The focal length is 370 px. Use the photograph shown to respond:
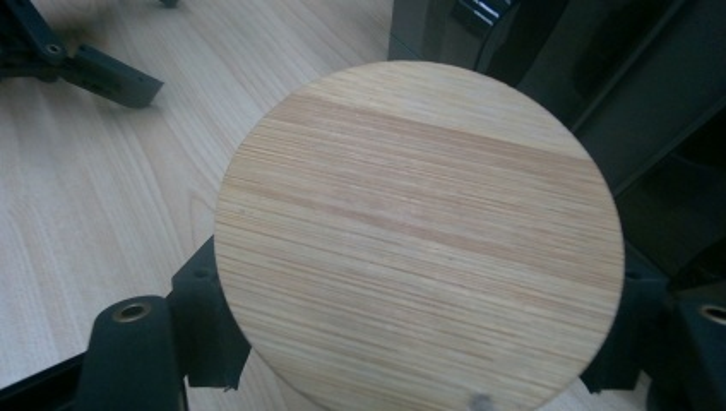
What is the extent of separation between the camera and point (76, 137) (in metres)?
0.210

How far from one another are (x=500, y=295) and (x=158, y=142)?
0.211m

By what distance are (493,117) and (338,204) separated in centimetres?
3.3

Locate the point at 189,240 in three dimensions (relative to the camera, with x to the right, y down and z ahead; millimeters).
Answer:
(-85, 17, 181)

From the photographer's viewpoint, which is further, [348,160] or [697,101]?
[697,101]

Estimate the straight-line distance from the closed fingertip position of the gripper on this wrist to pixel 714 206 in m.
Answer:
0.102

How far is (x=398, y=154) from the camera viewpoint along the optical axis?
6.6 centimetres

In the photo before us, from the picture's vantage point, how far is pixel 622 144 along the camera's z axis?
13.0cm

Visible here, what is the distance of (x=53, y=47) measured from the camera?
17.6 cm

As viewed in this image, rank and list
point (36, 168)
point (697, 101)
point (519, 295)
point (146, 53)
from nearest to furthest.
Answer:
point (519, 295), point (697, 101), point (36, 168), point (146, 53)

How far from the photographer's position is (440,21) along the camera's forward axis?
0.523 feet

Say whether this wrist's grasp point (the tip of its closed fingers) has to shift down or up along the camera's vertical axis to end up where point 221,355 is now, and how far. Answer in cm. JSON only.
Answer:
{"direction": "down", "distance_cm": 2.5}

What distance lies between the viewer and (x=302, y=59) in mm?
243

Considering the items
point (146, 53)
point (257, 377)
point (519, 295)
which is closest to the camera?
point (519, 295)

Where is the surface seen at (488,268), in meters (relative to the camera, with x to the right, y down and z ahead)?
(0.020, 0.010, 0.059)

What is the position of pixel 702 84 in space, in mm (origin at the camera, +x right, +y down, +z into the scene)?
(92, -33, 101)

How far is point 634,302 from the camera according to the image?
2.98 inches

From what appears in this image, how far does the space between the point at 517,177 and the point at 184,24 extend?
0.901ft

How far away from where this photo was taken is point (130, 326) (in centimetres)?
6.7

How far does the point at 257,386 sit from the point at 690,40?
181 millimetres

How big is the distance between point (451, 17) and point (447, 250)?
0.125 metres

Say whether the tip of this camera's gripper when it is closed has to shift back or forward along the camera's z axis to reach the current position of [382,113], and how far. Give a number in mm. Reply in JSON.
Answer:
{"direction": "back", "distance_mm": 43}

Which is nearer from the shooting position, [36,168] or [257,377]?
[257,377]

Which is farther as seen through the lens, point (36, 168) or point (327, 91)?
point (36, 168)

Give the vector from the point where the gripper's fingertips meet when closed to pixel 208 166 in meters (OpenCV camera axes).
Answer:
(-0.093, -0.028, 0.090)

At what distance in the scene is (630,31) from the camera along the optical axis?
10.7 cm

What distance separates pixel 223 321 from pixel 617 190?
0.475 feet
